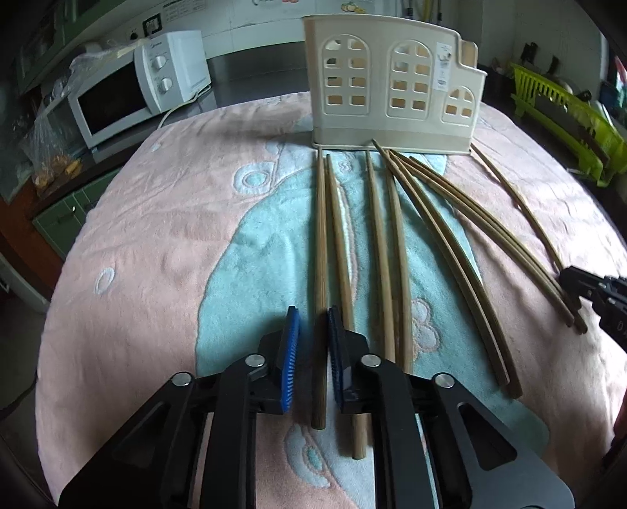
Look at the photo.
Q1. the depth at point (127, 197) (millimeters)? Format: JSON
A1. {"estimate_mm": 222}

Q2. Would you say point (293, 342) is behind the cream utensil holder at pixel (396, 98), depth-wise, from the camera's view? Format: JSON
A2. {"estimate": false}

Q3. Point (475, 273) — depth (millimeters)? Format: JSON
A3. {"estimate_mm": 130}

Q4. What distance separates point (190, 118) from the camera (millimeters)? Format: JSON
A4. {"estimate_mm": 385}

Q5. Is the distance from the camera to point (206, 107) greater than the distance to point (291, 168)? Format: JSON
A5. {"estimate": true}

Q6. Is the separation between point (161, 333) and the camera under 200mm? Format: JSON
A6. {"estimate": true}

